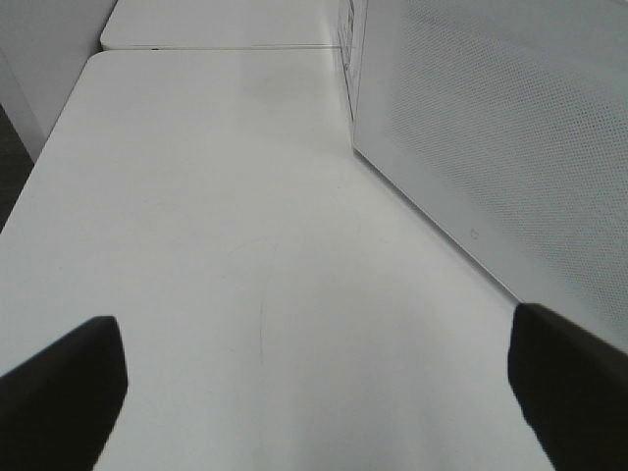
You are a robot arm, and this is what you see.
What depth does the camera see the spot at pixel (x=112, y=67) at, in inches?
Approx. 25.8 in.

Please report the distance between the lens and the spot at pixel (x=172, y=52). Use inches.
Approx. 26.8 in.

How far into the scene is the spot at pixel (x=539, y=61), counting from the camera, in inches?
Approx. 11.7 in.

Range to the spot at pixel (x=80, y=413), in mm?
Approx. 100 mm.

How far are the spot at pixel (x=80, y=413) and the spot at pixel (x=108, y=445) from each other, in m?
Approx. 0.269 m.

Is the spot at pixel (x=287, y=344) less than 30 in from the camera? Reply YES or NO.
YES.

